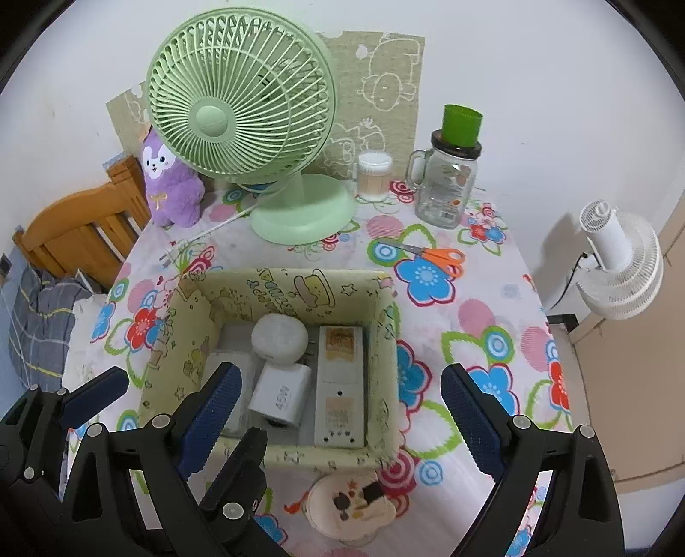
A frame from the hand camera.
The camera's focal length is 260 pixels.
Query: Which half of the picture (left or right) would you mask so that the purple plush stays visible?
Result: right
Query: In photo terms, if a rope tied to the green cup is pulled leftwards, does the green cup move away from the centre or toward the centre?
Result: toward the centre
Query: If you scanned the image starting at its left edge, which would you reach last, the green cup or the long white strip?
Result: the green cup
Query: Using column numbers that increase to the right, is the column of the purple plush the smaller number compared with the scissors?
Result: yes
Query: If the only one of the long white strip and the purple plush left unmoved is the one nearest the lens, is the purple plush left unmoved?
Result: no
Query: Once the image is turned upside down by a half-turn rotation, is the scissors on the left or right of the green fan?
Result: left
